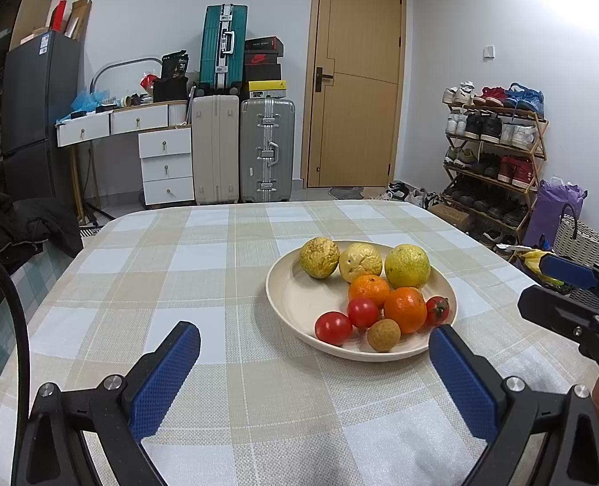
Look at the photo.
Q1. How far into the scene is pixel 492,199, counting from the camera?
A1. It's about 180.8 centimetres away.

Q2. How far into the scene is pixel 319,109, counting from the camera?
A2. It's about 291.9 centimetres away.

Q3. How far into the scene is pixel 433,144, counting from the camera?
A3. It's about 277.6 centimetres away.

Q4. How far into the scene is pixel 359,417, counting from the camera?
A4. It's about 17.9 centimetres away.

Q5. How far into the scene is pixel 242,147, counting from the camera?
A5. It's about 200.0 centimetres away.

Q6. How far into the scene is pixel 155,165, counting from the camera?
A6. It's about 190.5 centimetres away.

